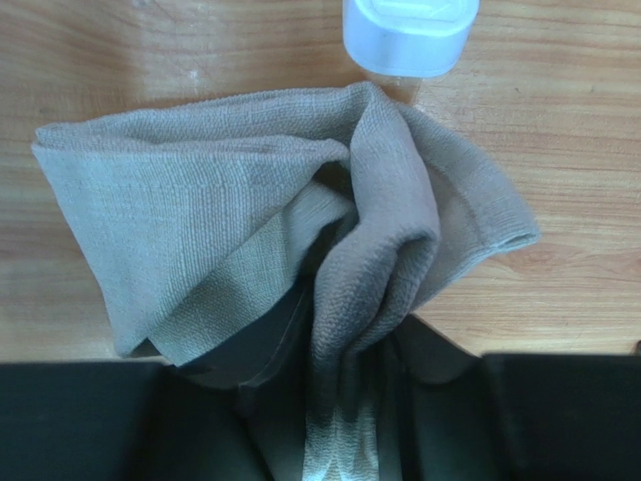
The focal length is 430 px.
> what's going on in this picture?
a dark gripper is pinching a bunched-up grey cloth over a wood-grain surface, with a pale bluish-white plastic object near the top edge.
> Measure point (144, 266) to the napkin at (220, 220), straight line. (Unit: centimetres) Leave out the unit.
3
> What distance is the napkin at (220, 220) from the camera at, in centimetres? Leave out the unit.
12
> What is the Euclidean distance between point (372, 41) and point (401, 343), in centimetres? Leave out the unit.
7
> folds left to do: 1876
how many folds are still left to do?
1876 folds
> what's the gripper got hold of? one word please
cloth
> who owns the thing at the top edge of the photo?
can't tell who owns it from a photo.
> What's the camera depth reading for point (388, 246), in centimetres? Leave out the unit.
10
